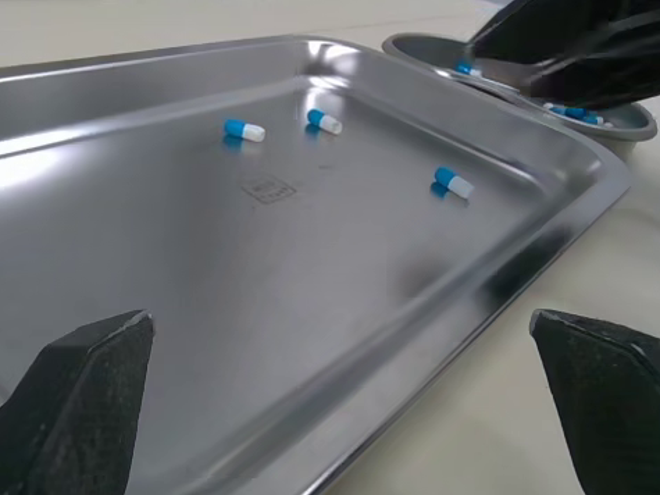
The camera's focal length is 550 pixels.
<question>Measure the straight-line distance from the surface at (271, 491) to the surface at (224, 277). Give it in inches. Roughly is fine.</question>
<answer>They're about 3 in apart.</answer>
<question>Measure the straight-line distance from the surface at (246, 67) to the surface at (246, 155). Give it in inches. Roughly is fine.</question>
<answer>They're about 4 in apart.</answer>
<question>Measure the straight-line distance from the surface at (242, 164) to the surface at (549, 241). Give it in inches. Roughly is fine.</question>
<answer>They're about 5 in apart.</answer>
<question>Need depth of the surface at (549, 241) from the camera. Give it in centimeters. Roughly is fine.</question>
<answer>Somewhere near 19 cm.</answer>
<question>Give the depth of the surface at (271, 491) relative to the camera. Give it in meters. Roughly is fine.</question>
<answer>Estimated at 0.10 m.</answer>
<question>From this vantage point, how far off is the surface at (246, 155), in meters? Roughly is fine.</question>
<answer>Looks like 0.25 m.</answer>
